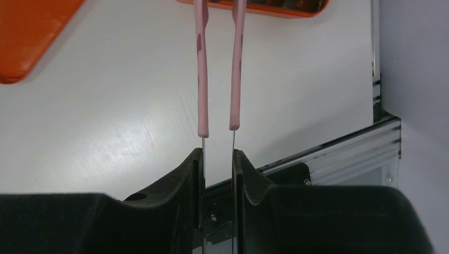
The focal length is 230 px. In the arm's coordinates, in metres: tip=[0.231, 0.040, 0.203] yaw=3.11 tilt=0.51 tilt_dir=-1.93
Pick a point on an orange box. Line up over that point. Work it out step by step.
Orange box: at (279, 11)
Where the gripper would land: (200, 87)
Error right in the picture ≈ 0.089 m
Error up in the picture ≈ 0.095 m
Picture right, in the arm's axes = (cos(yaw), sin(yaw)) = (cos(3.11), sin(3.11)) = (-1.000, 0.032)
Picture up, in the arm's axes = (-sin(yaw), cos(yaw)) = (-0.032, -1.000)
Move = error right × picture right + error up × picture up = 0.089 × (-1.000, 0.032) + 0.095 × (-0.032, -1.000) = (-0.092, -0.092) m
Target = tip + move = (0.231, 0.040) + (-0.092, -0.092) = (0.139, -0.052) m
Length of the move = √((-0.092)² + (-0.092)²) = 0.130 m
Lined up before the move (within 0.02 m)? 0.130 ≥ 0.02, so no
